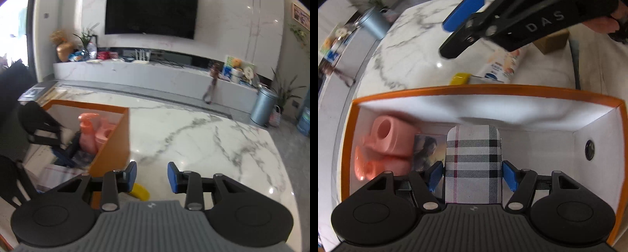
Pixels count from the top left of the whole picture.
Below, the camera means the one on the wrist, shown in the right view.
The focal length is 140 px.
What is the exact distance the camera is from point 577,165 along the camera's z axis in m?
0.145

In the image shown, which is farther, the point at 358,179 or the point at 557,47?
the point at 557,47

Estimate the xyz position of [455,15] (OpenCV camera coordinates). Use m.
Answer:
(-0.020, -0.131, 0.126)

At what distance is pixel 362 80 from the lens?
1.114 ft

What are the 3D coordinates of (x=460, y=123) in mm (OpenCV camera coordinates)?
(-17, -8, 192)

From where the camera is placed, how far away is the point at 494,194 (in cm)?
11.3

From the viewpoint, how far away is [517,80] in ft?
0.686

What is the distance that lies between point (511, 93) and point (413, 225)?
0.305 feet

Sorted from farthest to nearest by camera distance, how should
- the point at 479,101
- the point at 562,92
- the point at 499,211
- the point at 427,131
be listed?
1. the point at 427,131
2. the point at 479,101
3. the point at 562,92
4. the point at 499,211

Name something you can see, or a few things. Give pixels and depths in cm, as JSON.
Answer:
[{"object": "picture card", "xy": [426, 149], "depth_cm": 19.1}, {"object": "orange box", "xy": [453, 89], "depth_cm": 10.0}, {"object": "small brown box", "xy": [552, 41], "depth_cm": 18.0}, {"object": "yellow cap", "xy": [460, 78], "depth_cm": 17.6}, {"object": "plaid case", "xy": [473, 155], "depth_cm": 12.9}]

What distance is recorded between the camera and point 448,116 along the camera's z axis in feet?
0.558

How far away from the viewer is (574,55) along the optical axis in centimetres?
19.4

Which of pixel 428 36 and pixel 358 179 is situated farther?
pixel 428 36

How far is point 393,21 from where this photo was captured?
3.748 ft

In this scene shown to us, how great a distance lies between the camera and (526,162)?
17.6 cm

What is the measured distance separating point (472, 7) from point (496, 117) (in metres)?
0.129

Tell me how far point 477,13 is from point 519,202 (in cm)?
10.3

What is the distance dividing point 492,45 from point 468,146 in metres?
0.204
